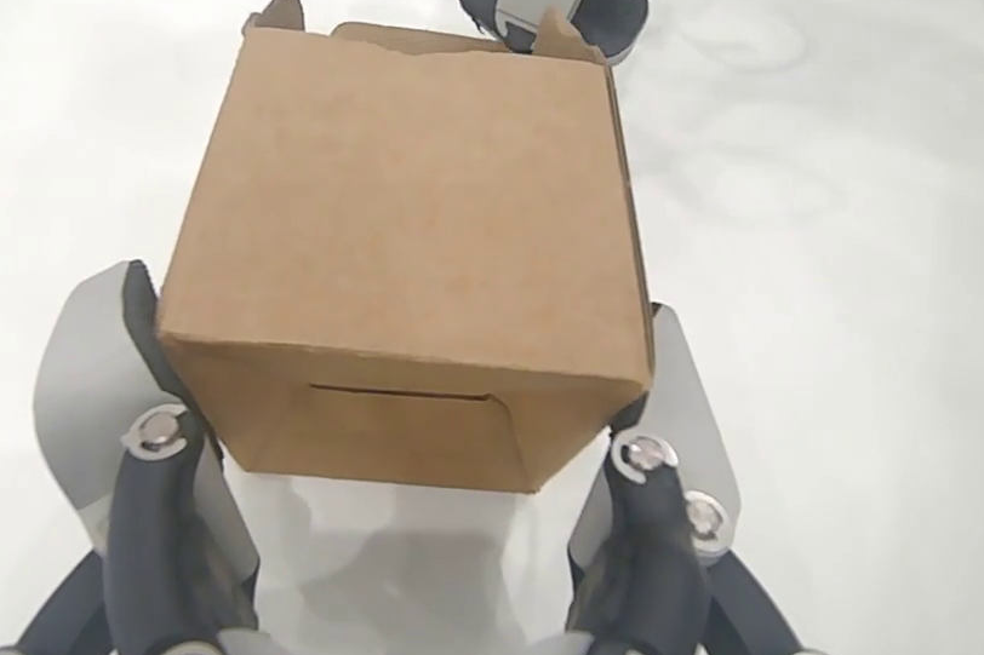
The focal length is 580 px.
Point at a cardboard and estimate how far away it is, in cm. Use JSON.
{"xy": [404, 282], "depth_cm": 9.4}
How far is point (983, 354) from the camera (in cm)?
19.0
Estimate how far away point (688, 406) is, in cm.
9.6
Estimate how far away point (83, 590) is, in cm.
8.1
